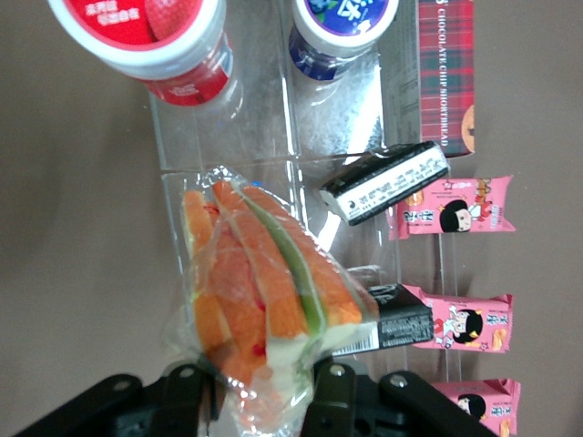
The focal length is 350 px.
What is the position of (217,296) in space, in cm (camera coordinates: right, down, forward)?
(-2.6, 2.6, 11.6)

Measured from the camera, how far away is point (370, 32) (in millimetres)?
179

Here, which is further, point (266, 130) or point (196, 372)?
point (266, 130)

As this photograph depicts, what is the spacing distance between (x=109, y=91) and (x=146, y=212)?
117 millimetres

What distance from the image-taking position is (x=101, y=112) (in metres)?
0.325

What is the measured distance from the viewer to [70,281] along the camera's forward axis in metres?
0.342

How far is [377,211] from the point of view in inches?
8.78

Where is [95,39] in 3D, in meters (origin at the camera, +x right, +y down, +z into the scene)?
(-0.064, -0.057, 0.110)

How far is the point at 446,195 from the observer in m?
0.304

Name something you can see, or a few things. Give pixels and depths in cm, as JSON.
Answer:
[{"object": "sandwich", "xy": [265, 290], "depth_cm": 11.4}]

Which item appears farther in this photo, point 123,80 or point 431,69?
point 123,80

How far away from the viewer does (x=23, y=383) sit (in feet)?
1.148

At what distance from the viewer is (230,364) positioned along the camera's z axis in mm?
106

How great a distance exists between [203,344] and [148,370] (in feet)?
1.006

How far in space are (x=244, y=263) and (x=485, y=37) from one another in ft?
1.230

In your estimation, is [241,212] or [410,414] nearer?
[410,414]

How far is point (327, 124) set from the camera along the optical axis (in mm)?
330

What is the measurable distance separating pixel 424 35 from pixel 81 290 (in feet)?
1.230
